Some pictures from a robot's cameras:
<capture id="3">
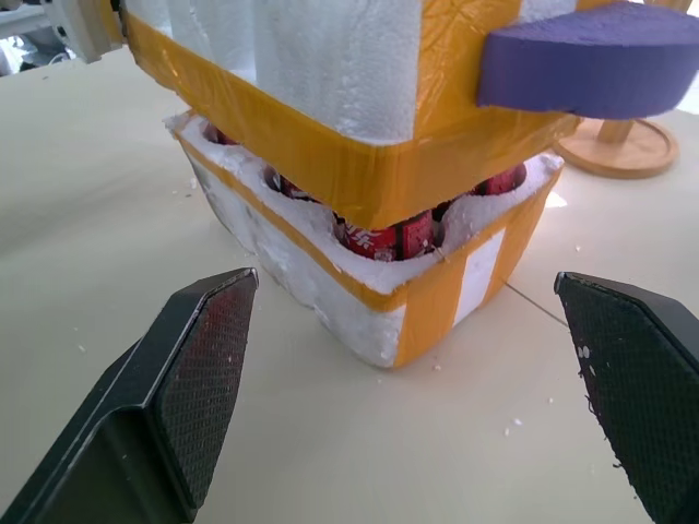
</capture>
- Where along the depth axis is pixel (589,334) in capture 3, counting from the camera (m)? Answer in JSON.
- {"result_m": 0.088}
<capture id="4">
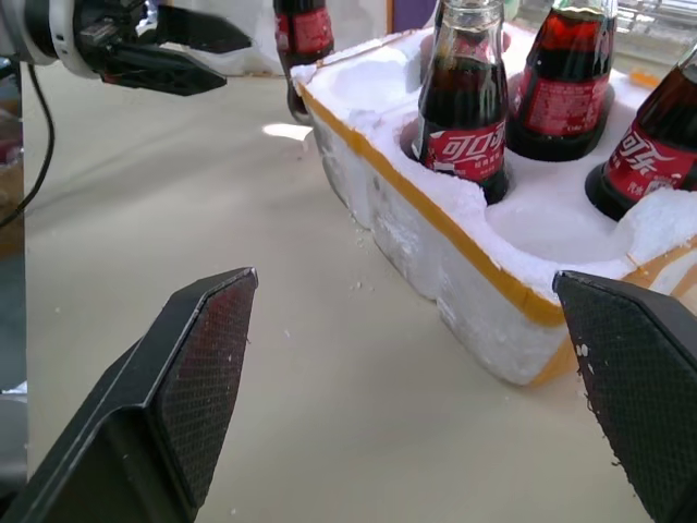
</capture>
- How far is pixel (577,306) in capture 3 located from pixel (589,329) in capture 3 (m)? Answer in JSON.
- {"result_m": 0.007}
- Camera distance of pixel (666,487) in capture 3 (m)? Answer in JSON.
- {"result_m": 0.065}
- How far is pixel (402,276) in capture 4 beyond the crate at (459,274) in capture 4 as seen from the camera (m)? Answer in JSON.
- {"result_m": 0.084}
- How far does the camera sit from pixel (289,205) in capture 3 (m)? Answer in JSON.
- {"result_m": 0.261}
